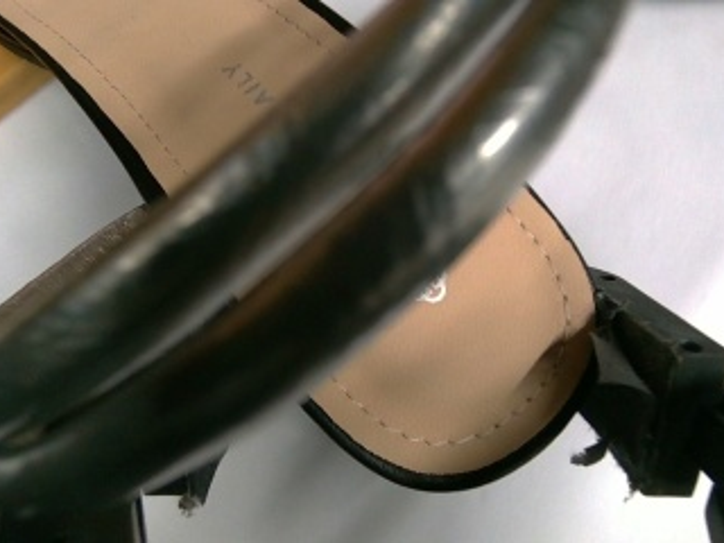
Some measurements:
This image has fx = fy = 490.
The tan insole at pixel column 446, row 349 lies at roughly 0.08 meters from the camera.
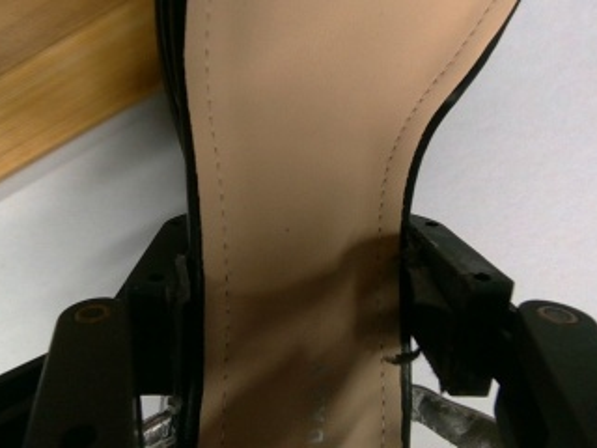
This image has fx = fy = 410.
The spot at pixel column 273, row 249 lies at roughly 0.07 meters from the camera.
